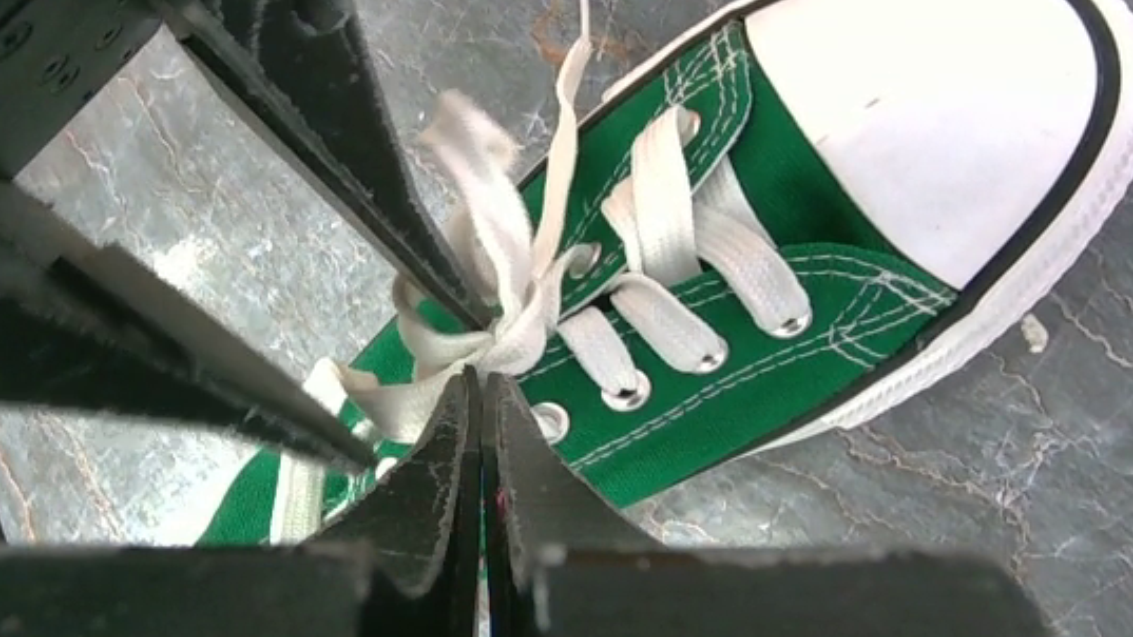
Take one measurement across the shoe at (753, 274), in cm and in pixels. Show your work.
Real size ≈ 9.0 cm
Opposite edges: (673, 43), (809, 433)
Size in the image = √((809 - 673)² + (433 - 43)²) = 413 px
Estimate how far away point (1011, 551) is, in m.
0.177
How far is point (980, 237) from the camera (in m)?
0.148
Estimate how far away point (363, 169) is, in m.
0.116
